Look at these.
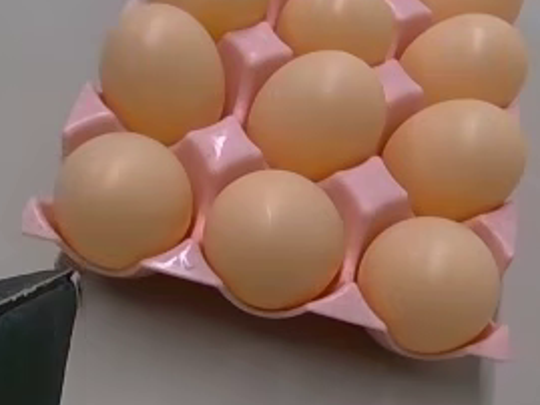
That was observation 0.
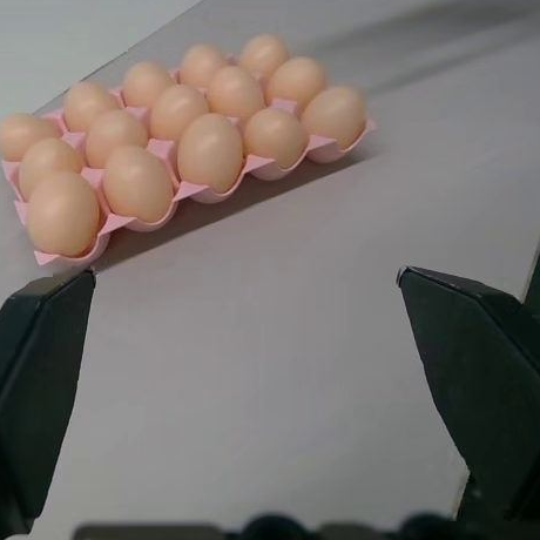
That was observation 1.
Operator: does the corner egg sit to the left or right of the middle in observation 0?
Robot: left
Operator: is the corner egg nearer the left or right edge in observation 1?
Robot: left
